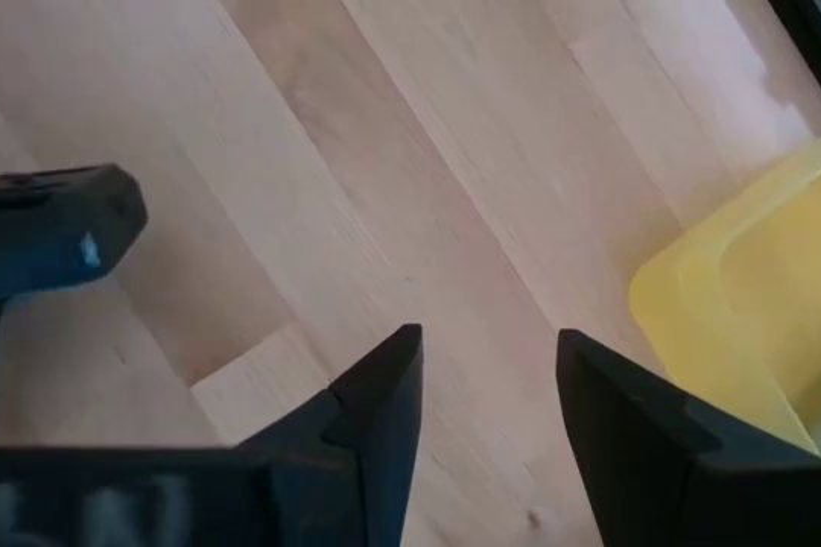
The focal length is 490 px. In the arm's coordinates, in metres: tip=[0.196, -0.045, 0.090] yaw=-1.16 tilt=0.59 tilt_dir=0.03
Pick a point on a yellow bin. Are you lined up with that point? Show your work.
Yellow bin: at (782, 301)
Where the gripper would land: (408, 356)
Offset right in the picture ≈ 0.206 m
Offset up in the picture ≈ 0.029 m
Picture right, in the arm's axes = (cos(yaw), sin(yaw)) = (cos(-1.16), sin(-1.16)) = (0.399, -0.917)
Picture up, in the arm's axes = (-sin(yaw), cos(yaw)) = (0.917, 0.399)
Move = offset right × picture right + offset up × picture up = 0.206 × (0.399, -0.917) + 0.029 × (0.917, 0.399) = (0.109, -0.177) m
Target = tip + move = (0.196, -0.045) + (0.109, -0.177) = (0.305, -0.222) m
Distance to move = √(0.109² + (-0.177)²) = 0.208 m
Lined up (within 0.02 m)? 0.208 ≥ 0.02, so no
